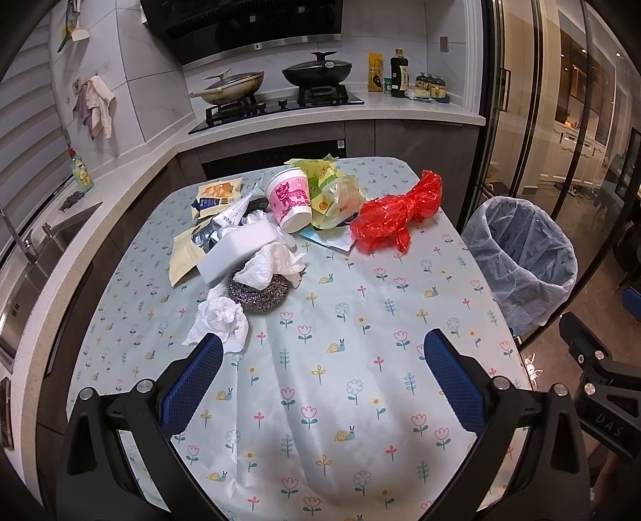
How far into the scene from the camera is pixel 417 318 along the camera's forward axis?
274 millimetres

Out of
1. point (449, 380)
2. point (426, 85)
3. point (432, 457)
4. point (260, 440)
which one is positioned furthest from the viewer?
point (426, 85)

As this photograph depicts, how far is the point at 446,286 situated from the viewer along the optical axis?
29.9cm

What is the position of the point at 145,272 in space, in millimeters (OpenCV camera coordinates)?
(-342, 23, 391)

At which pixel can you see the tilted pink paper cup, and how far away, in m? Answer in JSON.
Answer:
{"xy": [291, 200], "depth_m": 0.358}

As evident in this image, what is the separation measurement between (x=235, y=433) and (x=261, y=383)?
6.6 cm

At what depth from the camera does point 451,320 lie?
0.869ft

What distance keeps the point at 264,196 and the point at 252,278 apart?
8.17 inches

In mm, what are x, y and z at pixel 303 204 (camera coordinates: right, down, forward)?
(-26, -81, 357)

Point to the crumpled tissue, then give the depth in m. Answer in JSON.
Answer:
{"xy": [220, 321], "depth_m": 0.264}

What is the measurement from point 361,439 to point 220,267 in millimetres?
252

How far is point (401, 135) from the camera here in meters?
0.88

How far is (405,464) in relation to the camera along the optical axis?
0.16 metres

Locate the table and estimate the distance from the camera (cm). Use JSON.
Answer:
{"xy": [361, 401], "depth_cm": 21.6}

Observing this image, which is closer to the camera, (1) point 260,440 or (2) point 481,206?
(1) point 260,440

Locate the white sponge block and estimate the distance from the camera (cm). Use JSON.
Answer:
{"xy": [240, 251], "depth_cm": 26.3}

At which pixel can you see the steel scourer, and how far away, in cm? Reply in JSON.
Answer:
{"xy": [261, 295], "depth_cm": 28.6}

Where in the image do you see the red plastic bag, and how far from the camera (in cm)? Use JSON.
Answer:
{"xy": [401, 215], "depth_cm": 32.9}

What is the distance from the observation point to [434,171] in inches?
39.53

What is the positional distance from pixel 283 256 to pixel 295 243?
0.247 feet

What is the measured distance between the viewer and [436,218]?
40.0cm

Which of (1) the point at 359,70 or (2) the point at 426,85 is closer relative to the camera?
(2) the point at 426,85

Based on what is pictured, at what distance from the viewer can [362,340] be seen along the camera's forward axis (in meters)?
0.26
